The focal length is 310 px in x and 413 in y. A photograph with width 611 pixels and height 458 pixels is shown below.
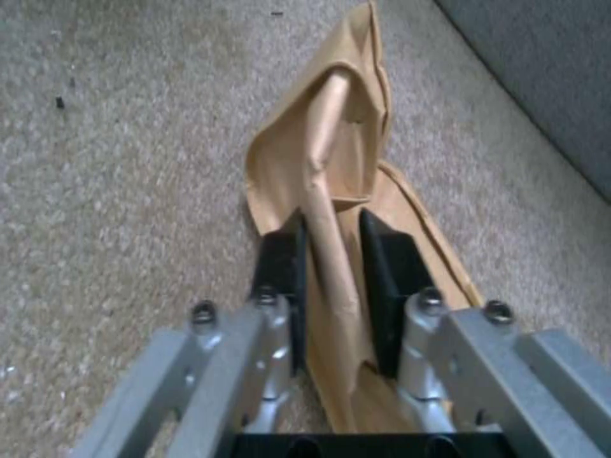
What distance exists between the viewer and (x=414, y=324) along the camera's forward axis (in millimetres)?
83

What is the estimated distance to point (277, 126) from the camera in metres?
0.14

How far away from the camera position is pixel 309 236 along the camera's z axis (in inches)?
4.79

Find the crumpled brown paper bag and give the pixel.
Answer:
[331, 165]

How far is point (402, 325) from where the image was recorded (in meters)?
0.09

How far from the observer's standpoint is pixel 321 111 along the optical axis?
0.405 ft

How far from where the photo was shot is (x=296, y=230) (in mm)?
116
